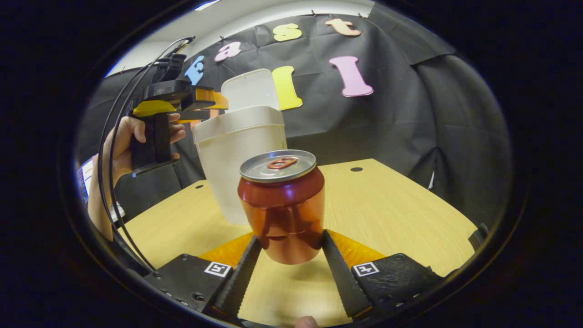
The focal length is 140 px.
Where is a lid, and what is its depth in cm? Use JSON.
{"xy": [280, 165], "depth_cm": 9.8}
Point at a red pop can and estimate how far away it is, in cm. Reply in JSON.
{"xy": [280, 190], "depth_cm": 8.3}
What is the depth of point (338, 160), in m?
0.723
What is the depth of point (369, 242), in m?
0.201
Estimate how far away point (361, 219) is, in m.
0.273
